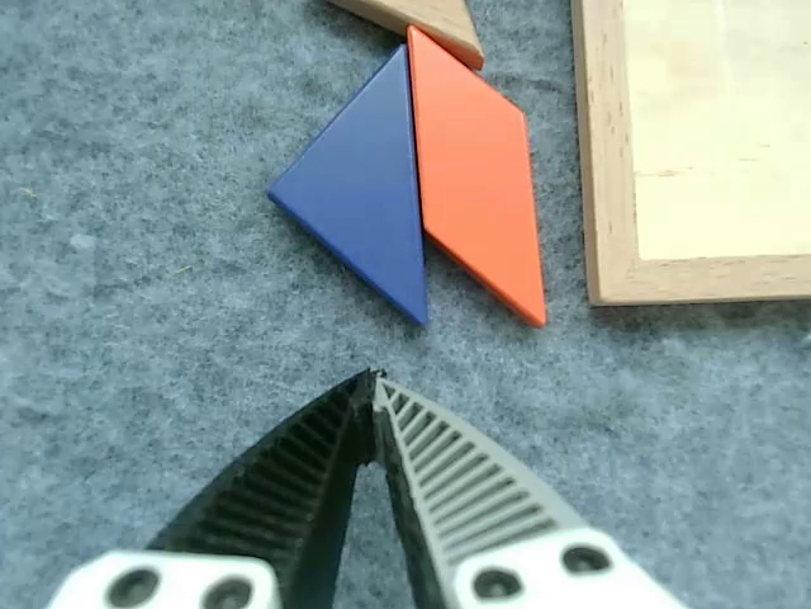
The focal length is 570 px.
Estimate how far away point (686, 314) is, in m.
0.132
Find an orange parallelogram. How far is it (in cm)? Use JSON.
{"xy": [474, 164], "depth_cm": 12.8}
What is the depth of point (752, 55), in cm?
13.5
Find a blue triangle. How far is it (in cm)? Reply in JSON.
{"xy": [350, 189], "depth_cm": 12.7}
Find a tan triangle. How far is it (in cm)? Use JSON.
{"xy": [444, 19], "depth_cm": 13.2}
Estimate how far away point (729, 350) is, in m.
0.132
